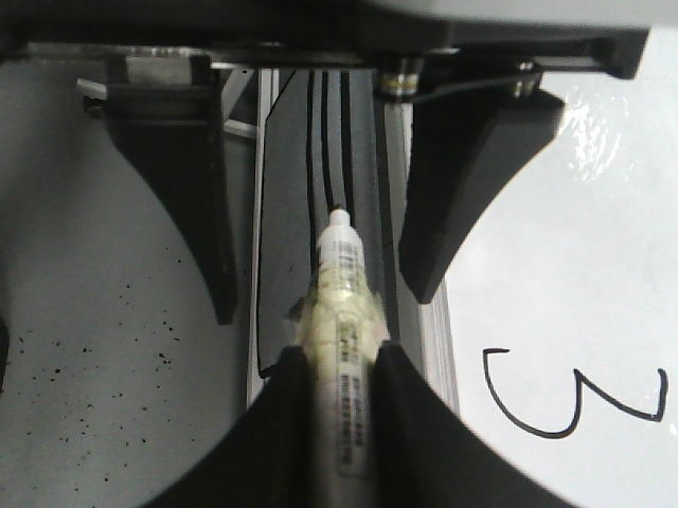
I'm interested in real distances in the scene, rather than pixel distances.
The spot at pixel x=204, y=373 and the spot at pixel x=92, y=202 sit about 16.4 inches from each other.
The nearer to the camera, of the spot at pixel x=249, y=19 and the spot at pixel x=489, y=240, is the spot at pixel x=249, y=19.
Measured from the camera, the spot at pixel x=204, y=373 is 40.9 inches away.
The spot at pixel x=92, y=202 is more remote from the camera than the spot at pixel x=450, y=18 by 38.6 inches.
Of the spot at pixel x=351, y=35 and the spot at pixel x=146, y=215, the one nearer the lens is the spot at pixel x=351, y=35.
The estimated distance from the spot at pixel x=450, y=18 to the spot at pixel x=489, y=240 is 10.1 inches.
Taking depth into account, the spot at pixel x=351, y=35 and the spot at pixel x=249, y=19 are 0.8 inches apart.
